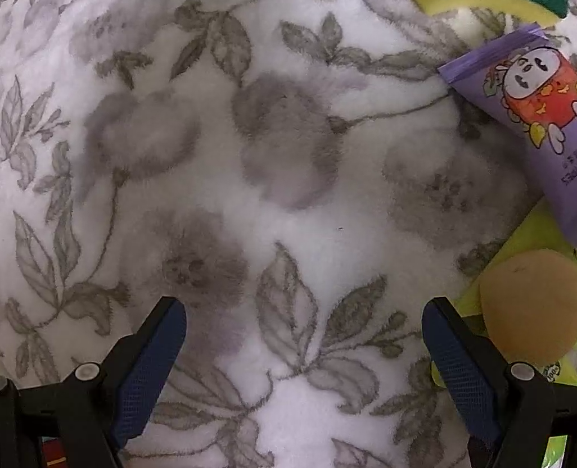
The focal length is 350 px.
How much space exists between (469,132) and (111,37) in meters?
0.20

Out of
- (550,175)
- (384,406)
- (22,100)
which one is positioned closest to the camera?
(550,175)

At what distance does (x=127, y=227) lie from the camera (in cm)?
15.1

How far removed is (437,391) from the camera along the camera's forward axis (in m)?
0.14

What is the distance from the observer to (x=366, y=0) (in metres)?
0.15

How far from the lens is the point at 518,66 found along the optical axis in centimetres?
11.2

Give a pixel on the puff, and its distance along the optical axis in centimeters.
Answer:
(534,301), 10.9 centimeters

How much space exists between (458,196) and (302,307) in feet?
0.28

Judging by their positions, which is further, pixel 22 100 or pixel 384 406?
pixel 22 100

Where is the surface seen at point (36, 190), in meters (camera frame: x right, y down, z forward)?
(-0.143, -0.021, 0.157)

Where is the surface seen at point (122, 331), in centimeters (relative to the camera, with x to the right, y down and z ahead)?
(-8.0, 4.8, 14.9)

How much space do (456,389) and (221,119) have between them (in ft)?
0.46

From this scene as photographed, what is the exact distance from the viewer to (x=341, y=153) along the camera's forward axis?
0.14 m

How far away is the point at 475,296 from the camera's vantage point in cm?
13.1

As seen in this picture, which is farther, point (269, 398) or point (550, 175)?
point (269, 398)

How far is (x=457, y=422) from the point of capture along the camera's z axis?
13.4 centimetres

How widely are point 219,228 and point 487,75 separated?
5.43 inches

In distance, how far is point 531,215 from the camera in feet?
0.43
